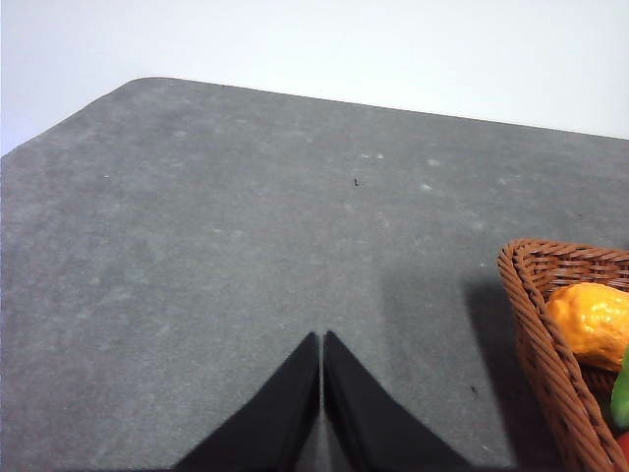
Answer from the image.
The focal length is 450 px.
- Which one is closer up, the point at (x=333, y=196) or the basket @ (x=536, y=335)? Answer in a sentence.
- Comparing the point at (x=333, y=196) and the basket @ (x=536, y=335), the smaller distance from the camera belongs to the basket @ (x=536, y=335).
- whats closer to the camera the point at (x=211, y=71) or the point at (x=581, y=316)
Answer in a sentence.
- Of the point at (x=211, y=71) and the point at (x=581, y=316), the shallower in depth is the point at (x=581, y=316).
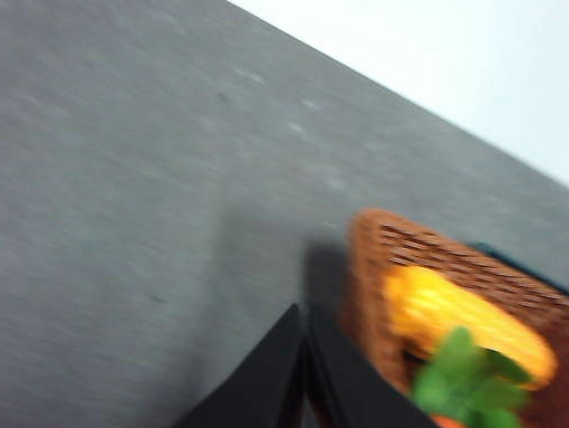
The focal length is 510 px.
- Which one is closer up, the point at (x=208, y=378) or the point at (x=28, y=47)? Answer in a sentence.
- Comparing the point at (x=208, y=378) and the point at (x=28, y=47), the smaller distance from the camera belongs to the point at (x=208, y=378).
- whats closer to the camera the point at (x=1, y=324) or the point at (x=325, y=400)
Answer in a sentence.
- Of the point at (x=1, y=324) and the point at (x=325, y=400), the shallower in depth is the point at (x=325, y=400).
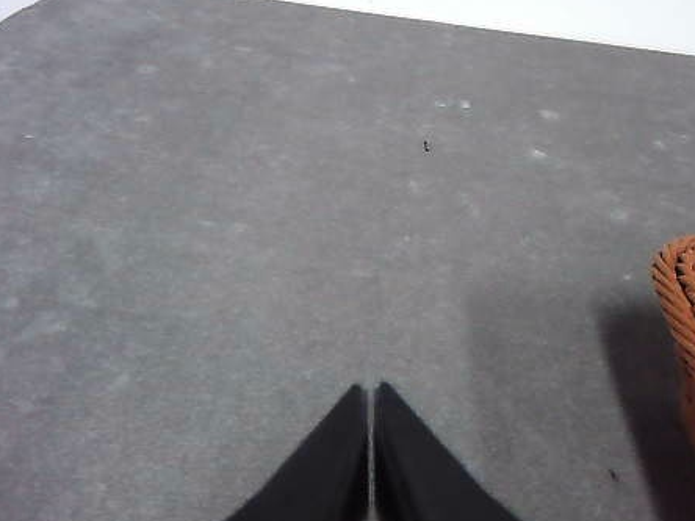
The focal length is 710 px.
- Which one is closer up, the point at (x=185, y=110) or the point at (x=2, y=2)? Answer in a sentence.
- Comparing the point at (x=185, y=110) and the point at (x=2, y=2), the smaller distance from the camera belongs to the point at (x=185, y=110).
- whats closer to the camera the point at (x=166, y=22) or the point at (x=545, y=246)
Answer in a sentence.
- Of the point at (x=166, y=22) and the point at (x=545, y=246), the shallower in depth is the point at (x=545, y=246).
